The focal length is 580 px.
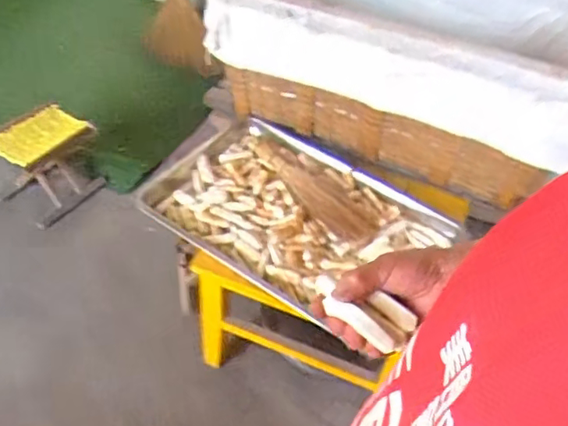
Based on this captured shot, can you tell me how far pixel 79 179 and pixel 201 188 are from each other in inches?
31.15

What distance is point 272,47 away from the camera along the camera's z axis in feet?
3.940

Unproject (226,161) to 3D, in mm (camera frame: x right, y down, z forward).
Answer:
(-132, -120, 1339)

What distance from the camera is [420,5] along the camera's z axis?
4.829 ft

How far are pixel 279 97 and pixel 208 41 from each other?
217mm

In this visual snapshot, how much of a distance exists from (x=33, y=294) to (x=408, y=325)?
1.443 m

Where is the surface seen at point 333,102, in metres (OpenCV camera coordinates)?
(0.105, -0.233, 1.224)

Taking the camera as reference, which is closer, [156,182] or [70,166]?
[156,182]

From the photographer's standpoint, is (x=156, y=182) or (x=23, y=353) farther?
(x=23, y=353)

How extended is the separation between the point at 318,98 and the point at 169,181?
0.368 meters

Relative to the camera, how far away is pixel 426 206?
4.175ft

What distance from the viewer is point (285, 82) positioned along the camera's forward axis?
1.364m

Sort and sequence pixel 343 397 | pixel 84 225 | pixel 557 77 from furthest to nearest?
pixel 84 225
pixel 343 397
pixel 557 77

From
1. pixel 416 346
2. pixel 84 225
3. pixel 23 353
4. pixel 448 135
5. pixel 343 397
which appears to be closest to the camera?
pixel 416 346

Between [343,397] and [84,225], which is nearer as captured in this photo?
[343,397]

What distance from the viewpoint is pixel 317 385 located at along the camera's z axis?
4.536 feet

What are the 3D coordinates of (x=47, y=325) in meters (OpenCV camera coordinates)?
(-0.672, 0.320, 1.662)

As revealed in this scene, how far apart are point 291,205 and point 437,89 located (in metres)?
0.384

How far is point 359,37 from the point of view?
1.133 m

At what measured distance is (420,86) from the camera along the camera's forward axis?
1163mm

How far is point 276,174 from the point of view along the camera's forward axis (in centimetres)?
131.2

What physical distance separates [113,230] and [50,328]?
0.339 metres

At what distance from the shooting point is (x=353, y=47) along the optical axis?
115.2cm
